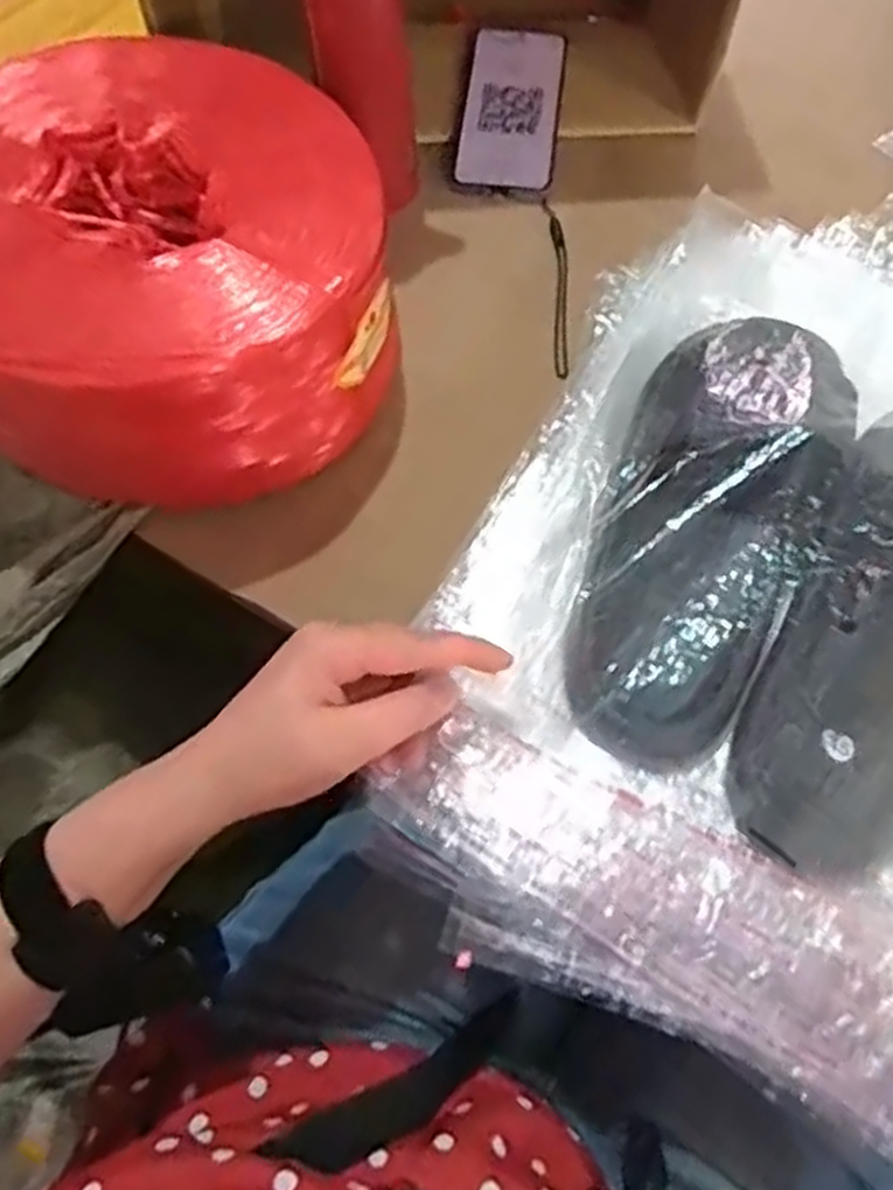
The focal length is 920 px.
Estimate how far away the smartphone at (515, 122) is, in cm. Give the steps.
Edge pixels: (524, 30), (502, 190)
Actual size across the view ~ 12.8 cm
Size in pixels = sqrt((524 - 502)**2 + (190 - 30)**2) = 162 px
Distance = focal length * actual size / size in pixels = 920 * 12.8 / 162 = 72.7 cm
